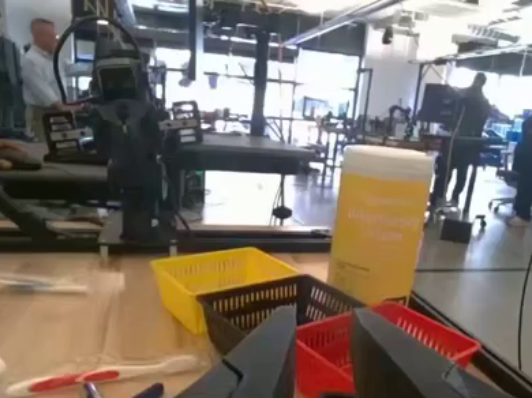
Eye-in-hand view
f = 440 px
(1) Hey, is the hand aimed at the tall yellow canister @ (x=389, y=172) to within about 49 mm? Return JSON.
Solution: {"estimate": false}
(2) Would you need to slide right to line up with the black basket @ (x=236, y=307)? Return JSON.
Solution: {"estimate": false}
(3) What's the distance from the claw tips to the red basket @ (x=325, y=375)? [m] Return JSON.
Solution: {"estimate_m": 0.272}
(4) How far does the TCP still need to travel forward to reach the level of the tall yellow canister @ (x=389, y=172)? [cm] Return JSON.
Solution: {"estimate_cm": 38.9}
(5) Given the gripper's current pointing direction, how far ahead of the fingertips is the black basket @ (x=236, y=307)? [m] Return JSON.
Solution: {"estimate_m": 0.342}
